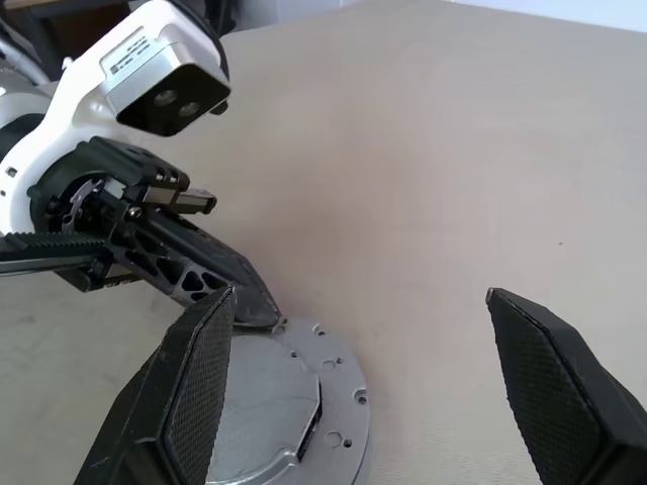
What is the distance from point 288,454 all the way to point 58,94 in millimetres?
157

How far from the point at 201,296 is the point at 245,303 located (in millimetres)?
18

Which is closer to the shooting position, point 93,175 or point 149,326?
point 93,175

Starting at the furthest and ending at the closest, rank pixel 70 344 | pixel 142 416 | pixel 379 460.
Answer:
pixel 70 344 → pixel 379 460 → pixel 142 416

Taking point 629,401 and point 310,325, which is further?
point 310,325

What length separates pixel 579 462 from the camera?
65 millimetres

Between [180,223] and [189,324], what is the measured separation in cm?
9.6

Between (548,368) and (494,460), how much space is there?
0.093 meters

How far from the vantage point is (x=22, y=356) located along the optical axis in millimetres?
201

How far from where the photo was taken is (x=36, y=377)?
0.190 metres

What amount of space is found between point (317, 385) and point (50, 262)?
105 mm

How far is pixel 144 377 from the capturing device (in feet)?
0.225

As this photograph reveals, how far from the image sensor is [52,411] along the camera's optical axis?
0.577 ft

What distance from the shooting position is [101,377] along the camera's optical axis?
0.614 feet

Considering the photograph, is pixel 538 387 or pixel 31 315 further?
pixel 31 315

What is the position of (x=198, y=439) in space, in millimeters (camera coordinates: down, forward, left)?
(35, 71, 22)

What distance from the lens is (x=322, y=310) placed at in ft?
0.650

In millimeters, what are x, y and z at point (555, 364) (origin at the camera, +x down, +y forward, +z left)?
(22, 73, -43)

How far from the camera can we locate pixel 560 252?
0.714ft

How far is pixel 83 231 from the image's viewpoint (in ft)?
0.506

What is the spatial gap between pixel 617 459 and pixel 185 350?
0.072m

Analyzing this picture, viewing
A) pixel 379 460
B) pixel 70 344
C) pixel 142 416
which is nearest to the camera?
pixel 142 416

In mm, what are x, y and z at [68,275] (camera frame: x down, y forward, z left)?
(13, 156, 98)
